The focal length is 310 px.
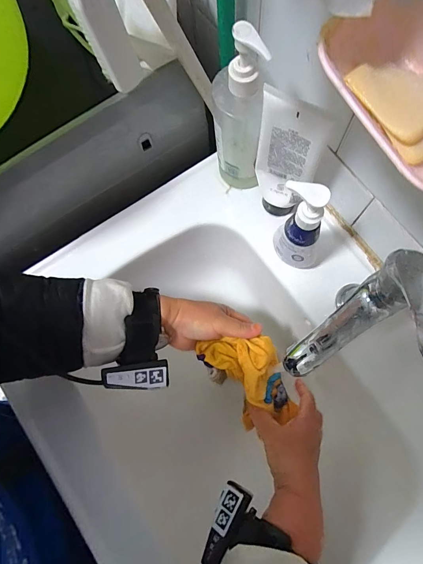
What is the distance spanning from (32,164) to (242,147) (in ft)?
0.793

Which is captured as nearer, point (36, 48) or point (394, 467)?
point (394, 467)

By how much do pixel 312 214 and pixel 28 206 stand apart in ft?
1.137

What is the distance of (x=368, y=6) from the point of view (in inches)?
6.30

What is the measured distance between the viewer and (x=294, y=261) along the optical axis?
0.403m

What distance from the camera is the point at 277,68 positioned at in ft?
1.255

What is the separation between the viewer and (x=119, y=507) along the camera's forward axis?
420 mm

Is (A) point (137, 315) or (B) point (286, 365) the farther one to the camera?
(A) point (137, 315)

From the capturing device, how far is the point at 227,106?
0.334 metres

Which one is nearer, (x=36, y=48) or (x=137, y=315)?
(x=137, y=315)

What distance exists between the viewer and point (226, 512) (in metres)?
0.306

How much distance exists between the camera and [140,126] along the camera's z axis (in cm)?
41.8

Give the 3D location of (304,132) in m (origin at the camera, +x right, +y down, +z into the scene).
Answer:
(0.095, -0.151, 0.308)

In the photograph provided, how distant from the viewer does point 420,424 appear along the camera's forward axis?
396 millimetres

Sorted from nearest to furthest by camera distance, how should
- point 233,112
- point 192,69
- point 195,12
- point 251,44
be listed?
point 251,44
point 233,112
point 192,69
point 195,12

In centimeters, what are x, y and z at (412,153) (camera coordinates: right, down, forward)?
(13.2, -8.4, 19.3)

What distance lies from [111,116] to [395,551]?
0.620m

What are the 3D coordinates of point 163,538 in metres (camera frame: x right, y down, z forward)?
(-0.059, 0.324, 0.403)

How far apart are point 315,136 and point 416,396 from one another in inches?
14.39

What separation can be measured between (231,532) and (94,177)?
1.439ft

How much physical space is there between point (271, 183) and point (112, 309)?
9.81 inches

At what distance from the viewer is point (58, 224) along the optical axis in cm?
46.8

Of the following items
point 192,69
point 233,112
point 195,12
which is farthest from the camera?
point 195,12
